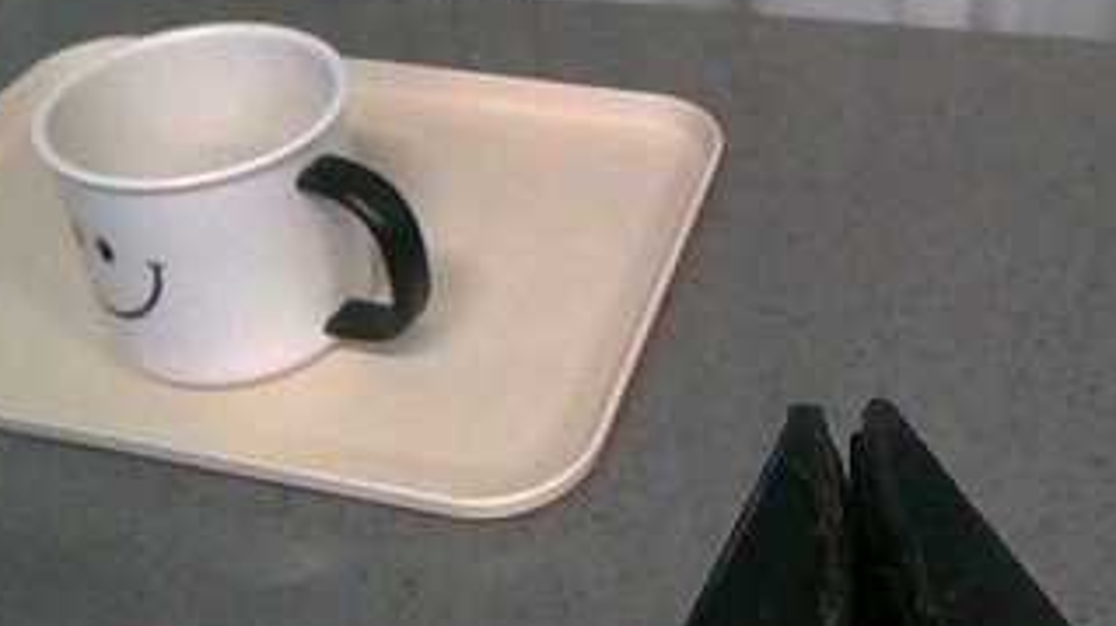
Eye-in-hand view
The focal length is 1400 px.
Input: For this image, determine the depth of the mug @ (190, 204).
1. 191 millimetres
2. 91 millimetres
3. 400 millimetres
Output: 3
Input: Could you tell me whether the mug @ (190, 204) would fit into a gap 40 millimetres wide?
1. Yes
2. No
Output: 2
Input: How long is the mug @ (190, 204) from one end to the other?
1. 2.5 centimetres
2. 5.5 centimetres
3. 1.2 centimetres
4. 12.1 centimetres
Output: 4
